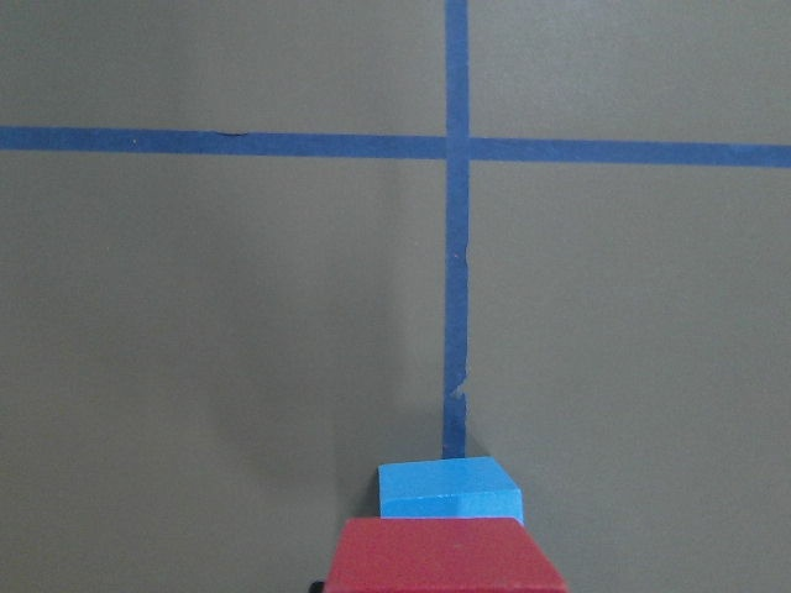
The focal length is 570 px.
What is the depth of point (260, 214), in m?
0.24
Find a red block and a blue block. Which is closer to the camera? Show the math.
Red block: at (445, 559), depth ~ 13.8 cm
Blue block: at (448, 491), depth ~ 20.1 cm
Comparison: 13.8 < 20.1
Closer: red block
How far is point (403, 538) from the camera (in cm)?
14.7
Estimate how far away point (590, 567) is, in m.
0.24
